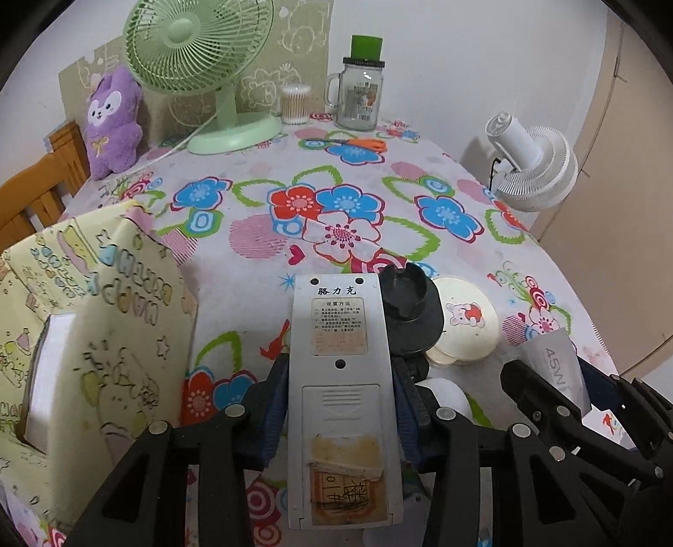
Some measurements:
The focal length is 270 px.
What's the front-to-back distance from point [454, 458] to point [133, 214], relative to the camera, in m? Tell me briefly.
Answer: Point [133, 214] is farther by 0.047 m.
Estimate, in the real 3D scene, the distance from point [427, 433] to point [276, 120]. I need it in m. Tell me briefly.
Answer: 0.494 m or so.
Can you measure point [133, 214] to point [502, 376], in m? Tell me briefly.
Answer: I get 0.205 m.
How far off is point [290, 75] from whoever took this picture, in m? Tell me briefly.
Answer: 0.429 m, roughly.
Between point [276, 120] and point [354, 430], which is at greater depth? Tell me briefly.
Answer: I'd go with point [276, 120].
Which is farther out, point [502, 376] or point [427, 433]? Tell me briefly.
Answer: Point [502, 376] is farther.
